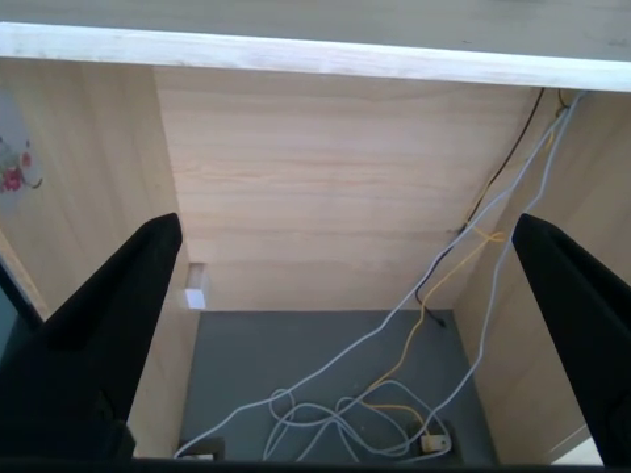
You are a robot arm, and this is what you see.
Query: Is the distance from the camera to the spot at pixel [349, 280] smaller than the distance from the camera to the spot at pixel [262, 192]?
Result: no
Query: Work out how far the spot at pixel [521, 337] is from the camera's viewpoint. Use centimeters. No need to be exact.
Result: The spot at pixel [521, 337] appears at a camera distance of 93cm.
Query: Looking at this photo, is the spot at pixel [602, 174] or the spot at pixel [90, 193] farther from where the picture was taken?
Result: When the spot at pixel [602, 174] and the spot at pixel [90, 193] are compared by camera distance, the farther is the spot at pixel [602, 174].
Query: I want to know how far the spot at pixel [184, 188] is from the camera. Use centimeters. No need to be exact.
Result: The distance from the camera to the spot at pixel [184, 188] is 89cm.
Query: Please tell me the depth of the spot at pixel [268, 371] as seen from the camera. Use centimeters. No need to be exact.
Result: The distance between the lens and the spot at pixel [268, 371] is 110cm.
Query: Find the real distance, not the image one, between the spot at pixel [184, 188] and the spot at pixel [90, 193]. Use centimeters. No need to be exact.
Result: distance from the spot at pixel [184, 188] to the spot at pixel [90, 193] is roughly 43cm
